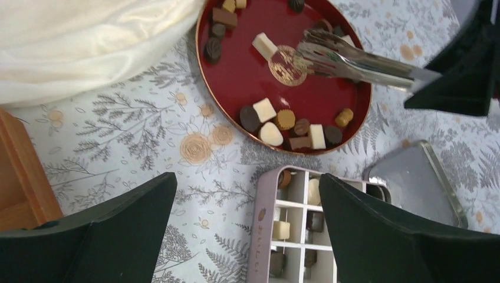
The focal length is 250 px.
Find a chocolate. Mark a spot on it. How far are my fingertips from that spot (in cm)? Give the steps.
Where the fingertips would meet: at (247, 176), depth ≈ 14.9 cm
Chocolate: at (212, 46), depth ≈ 34.5 cm
Forward = object depth - fingertip depth = 34.5 - 14.9 = 19.6 cm
Right of the fingertips ≈ -5.1 cm
Down from the fingertips ≈ -15.2 cm
Distance = √(forward² + right² + down²) = √(19.6² + (-5.1)² + (-15.2)²) = 25.3 cm
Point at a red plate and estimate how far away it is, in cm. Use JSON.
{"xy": [242, 82], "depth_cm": 36.6}
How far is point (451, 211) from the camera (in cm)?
47.0
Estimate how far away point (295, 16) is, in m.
0.435
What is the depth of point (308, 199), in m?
0.333
